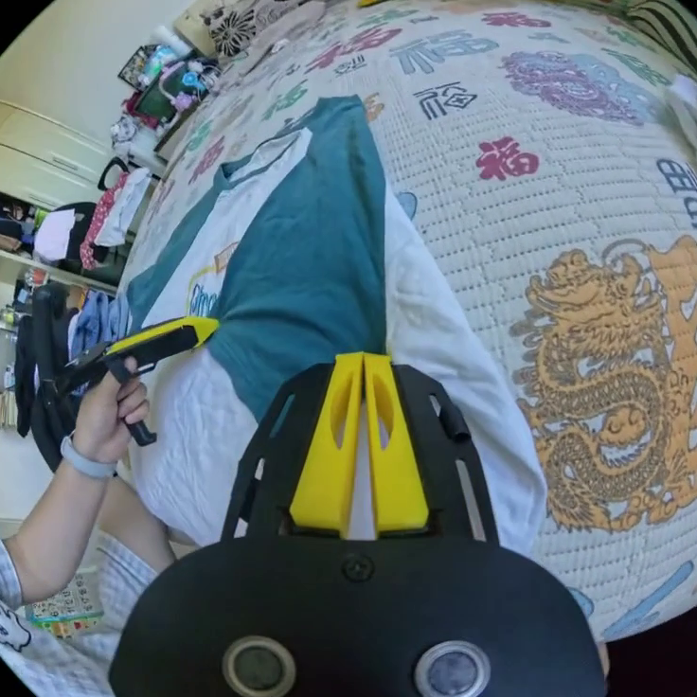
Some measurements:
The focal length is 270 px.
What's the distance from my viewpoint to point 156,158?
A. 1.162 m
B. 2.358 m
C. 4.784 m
A
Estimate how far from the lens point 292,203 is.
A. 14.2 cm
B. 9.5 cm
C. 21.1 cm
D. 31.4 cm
C
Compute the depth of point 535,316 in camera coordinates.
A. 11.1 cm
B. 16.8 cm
A
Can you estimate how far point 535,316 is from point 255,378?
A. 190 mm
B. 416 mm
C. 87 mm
A
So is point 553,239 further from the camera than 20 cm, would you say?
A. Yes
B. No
B
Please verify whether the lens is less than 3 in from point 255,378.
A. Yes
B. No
B
